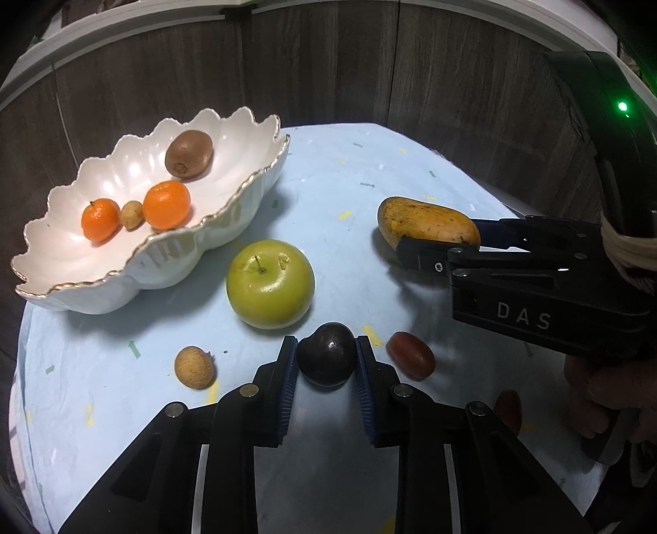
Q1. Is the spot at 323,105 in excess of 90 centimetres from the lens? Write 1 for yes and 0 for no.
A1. 0

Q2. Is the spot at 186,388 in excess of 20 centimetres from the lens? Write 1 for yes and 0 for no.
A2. 0

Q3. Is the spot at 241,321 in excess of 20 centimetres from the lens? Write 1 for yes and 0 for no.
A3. 0

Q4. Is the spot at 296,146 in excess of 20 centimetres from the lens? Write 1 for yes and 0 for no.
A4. 1

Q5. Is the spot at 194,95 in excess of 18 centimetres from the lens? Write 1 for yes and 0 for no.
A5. 1

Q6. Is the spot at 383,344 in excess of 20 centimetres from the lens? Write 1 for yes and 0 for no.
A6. 0

